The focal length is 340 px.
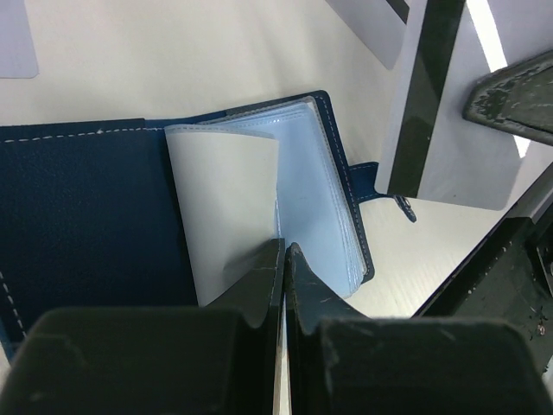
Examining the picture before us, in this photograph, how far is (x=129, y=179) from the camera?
4.89 inches

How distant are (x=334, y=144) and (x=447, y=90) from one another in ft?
0.196

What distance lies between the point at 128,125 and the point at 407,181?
112 millimetres

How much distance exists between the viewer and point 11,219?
0.351 ft

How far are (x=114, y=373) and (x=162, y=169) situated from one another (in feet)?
0.357

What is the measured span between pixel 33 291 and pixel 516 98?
176 millimetres

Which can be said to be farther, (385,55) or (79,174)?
(385,55)

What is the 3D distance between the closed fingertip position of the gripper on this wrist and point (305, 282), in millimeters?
53

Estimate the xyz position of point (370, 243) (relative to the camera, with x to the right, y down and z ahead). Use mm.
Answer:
(51, 20, 191)

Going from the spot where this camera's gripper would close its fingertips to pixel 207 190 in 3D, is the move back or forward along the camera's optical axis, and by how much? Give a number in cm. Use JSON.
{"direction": "back", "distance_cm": 3.0}

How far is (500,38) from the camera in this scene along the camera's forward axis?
0.115m

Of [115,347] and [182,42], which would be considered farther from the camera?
[182,42]

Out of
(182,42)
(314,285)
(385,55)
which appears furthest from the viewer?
(385,55)

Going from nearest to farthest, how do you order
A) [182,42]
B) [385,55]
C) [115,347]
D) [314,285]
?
[115,347], [314,285], [182,42], [385,55]

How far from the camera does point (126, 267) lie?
12.4 centimetres

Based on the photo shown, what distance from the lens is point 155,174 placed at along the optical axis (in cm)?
12.9

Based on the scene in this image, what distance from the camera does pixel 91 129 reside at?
11.9 centimetres

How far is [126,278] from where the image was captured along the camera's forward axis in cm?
12.4

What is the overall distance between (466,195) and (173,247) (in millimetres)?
120

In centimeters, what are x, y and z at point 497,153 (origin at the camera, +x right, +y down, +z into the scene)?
(8.3, -2.1, 12.8)

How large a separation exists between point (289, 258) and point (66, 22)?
4.54 inches

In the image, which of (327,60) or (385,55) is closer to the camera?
(327,60)

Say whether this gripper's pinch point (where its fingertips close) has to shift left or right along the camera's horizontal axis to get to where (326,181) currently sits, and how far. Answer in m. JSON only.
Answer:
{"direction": "right", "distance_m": 0.021}

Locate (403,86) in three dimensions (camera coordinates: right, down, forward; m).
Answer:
(0.046, -0.046, 0.125)

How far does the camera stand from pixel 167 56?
13.6cm

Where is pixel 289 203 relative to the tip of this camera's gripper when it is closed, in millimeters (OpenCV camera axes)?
(3, -21, 3)

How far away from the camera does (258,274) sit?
103 mm
